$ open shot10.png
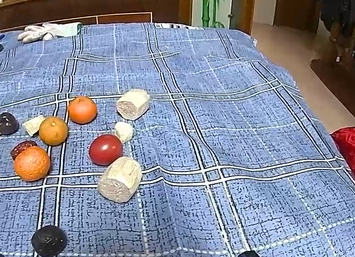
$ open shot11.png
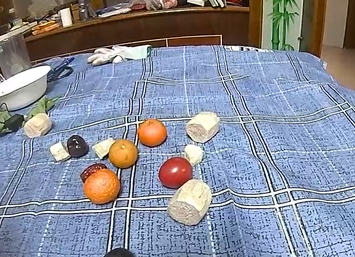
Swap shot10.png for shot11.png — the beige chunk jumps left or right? right
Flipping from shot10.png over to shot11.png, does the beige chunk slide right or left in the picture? right
